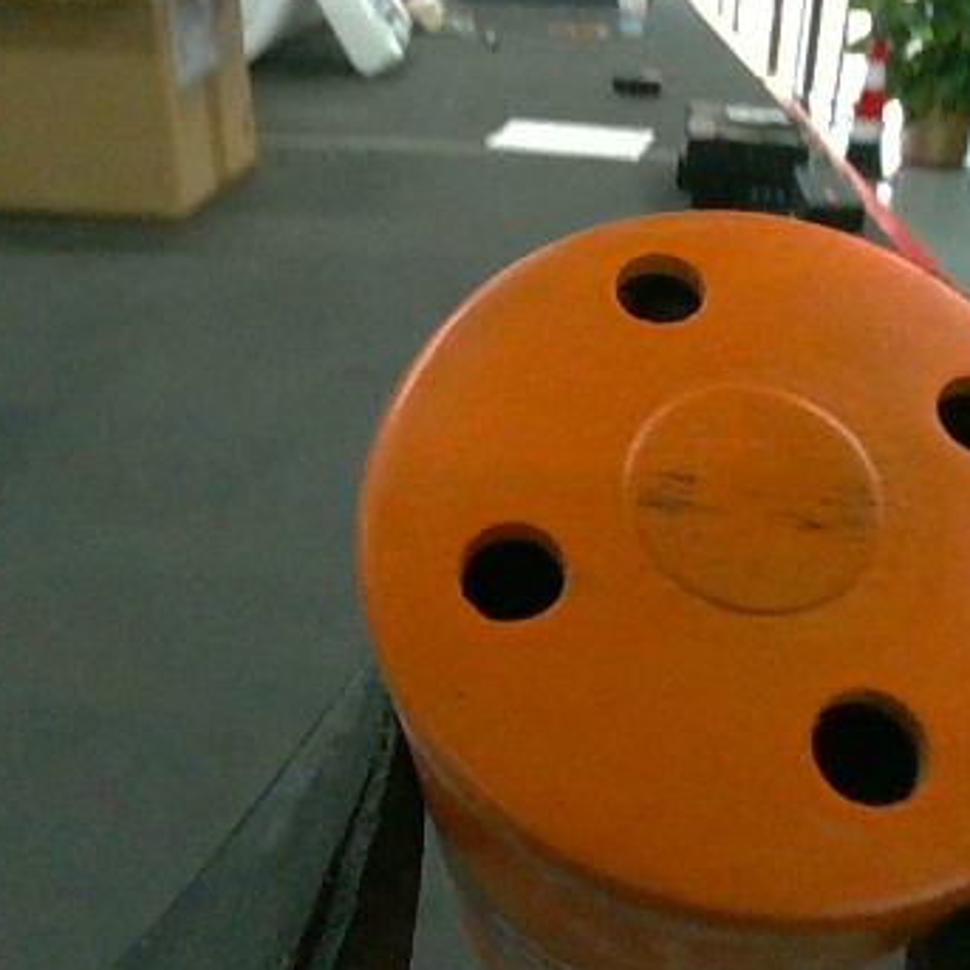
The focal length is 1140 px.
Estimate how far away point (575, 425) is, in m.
0.07
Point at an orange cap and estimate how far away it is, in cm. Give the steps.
Location: (759, 620)
Opposite edges: (636, 220), (880, 952)
Apparent size = √((880 − 636)² + (952 − 220)²) = 772 px
True size ≈ 4.8 cm
Distance from the camera = focal length × true size / apparent size = 1140 × 4.8 / 772 = 7.1 cm
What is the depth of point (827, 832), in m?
0.06
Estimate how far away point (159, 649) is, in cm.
57.3
